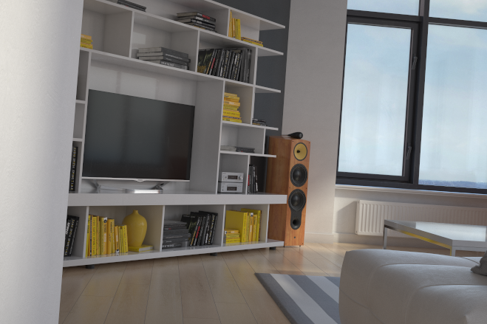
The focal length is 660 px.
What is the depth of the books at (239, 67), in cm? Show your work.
Edge pixels: (240, 48), (240, 81)
Physical span: about 29.6 cm
Apparent span = 81 - 48 = 33 px
Distance = focal length * physical span / apparent span = 660 * 29.6 / 33 = 592.0 cm
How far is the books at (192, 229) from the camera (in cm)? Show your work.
Edge pixels: (189, 214), (197, 244)
Physical span: about 24.6 cm
Apparent span = sqrt((197 - 189)^2 + (244 - 214)^2) = 31 px
Distance = focal length * physical span / apparent span = 660 * 24.6 / 31 = 523.7 cm
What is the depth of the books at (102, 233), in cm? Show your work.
Edge pixels: (101, 216), (101, 254)
Physical span: about 25.9 cm
Apparent span = 254 - 216 = 38 px
Distance = focal length * physical span / apparent span = 660 * 25.9 / 38 = 449.8 cm
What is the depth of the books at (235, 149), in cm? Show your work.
Edge pixels: (220, 147), (254, 150)
Physical span: about 30.9 cm
Apparent span = sqrt((254 - 220)^2 + (150 - 147)^2) = 34 px
Distance = focal length * physical span / apparent span = 660 * 30.9 / 34 = 599.8 cm
